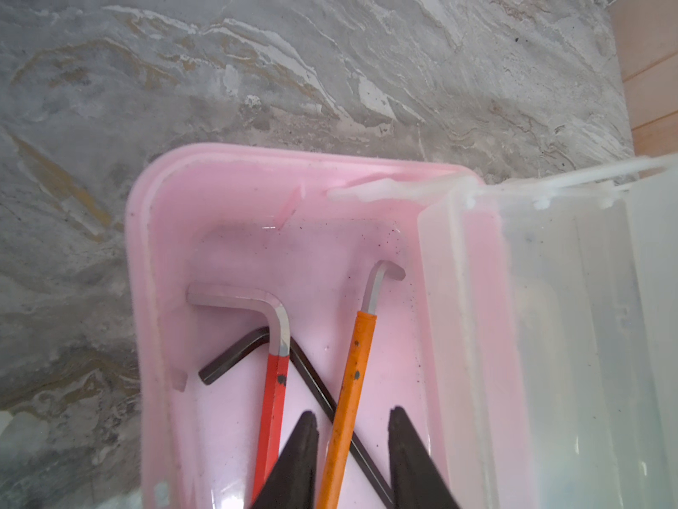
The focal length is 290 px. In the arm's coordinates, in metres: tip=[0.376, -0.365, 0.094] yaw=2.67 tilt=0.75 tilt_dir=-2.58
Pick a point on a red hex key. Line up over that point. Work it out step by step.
Red hex key: at (275, 397)
Going straight down, the gripper lands at: (293, 380)
Error right in the image ≈ -0.013 m
Error up in the image ≈ -0.003 m
Image right, in the arm's axes = (cos(yaw), sin(yaw)) = (cos(2.67), sin(2.67)) = (-0.891, 0.454)
Image up, in the arm's axes = (-sin(yaw), cos(yaw)) = (-0.454, -0.891)
Move = error right * image right + error up * image up = -0.013 * (-0.891, 0.454) + (-0.003) * (-0.454, -0.891) = (0.013, -0.003) m
Goal = tip + move = (0.376, -0.365) + (0.013, -0.003) = (0.389, -0.368) m
Length of the move = sqrt(0.013^2 + (-0.003)^2) = 0.013 m
Lined up before the move (within 0.02 m)? 0.013 < 0.02, so yes
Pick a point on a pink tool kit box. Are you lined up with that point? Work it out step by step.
Pink tool kit box: at (138, 264)
Going straight down, the gripper lands at: (293, 380)
Error right in the image ≈ -0.063 m
Error up in the image ≈ 0.048 m
Image right, in the arm's axes = (cos(yaw), sin(yaw)) = (cos(2.67), sin(2.67)) = (-0.891, 0.454)
Image up, in the arm's axes = (-sin(yaw), cos(yaw)) = (-0.454, -0.891)
Move = error right * image right + error up * image up = -0.063 * (-0.891, 0.454) + 0.048 * (-0.454, -0.891) = (0.034, -0.071) m
Goal = tip + move = (0.376, -0.365) + (0.034, -0.071) = (0.410, -0.436) m
Length of the move = sqrt(0.034^2 + (-0.071)^2) = 0.079 m
Lined up (within 0.02 m)? 0.079 >= 0.02, so no
